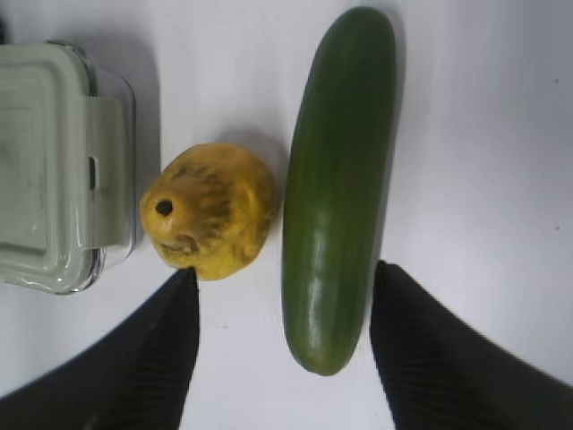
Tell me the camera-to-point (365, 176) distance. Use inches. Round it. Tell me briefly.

Looks like 8 inches.

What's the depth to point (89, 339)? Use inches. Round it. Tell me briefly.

Somewhere near 13 inches.

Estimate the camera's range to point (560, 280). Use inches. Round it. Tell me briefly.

Depth: 8 inches.

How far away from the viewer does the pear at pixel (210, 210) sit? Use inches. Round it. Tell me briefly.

The pear at pixel (210, 210) sits about 8 inches away.

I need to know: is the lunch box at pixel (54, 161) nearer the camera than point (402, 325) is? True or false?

False.

